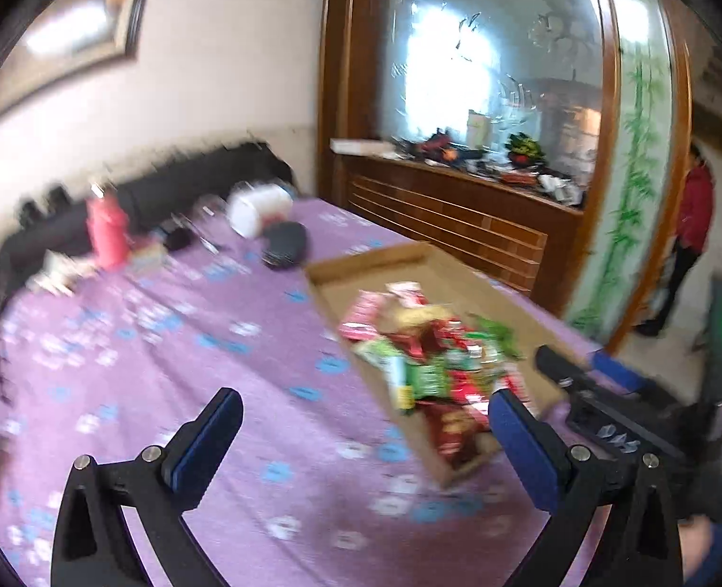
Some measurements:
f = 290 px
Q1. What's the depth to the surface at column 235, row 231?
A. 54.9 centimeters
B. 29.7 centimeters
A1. A

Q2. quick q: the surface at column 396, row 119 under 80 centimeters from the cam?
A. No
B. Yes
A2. A

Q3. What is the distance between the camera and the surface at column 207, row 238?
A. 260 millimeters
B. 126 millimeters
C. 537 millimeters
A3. C

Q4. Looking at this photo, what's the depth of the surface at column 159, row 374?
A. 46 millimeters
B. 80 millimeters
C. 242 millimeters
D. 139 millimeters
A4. C

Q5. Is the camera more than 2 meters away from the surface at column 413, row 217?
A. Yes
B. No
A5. B

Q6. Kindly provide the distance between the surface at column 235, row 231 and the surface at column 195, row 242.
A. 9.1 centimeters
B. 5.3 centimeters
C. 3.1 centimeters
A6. A

